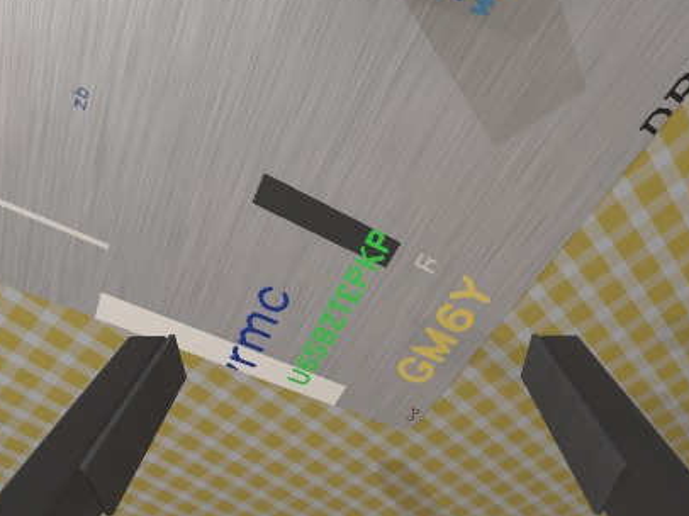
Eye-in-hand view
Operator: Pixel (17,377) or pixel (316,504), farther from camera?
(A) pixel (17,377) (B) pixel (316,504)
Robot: B
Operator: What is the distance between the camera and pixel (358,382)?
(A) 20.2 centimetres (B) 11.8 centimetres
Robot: A
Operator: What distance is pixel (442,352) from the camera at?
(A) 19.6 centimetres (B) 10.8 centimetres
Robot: A
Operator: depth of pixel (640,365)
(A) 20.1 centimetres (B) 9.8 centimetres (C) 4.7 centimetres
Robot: A
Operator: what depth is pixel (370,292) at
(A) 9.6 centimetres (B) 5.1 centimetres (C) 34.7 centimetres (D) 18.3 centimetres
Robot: D
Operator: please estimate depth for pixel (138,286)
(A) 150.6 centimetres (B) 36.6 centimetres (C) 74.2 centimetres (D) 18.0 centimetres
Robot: D
